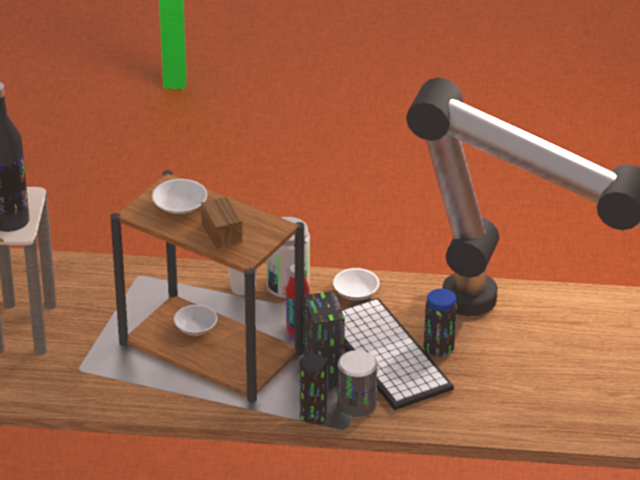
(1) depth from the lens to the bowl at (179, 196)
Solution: 4.0 m
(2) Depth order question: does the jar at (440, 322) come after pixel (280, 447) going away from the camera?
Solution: No
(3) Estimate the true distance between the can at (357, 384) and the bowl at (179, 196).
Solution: 0.5 m
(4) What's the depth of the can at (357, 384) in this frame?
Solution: 4.0 m
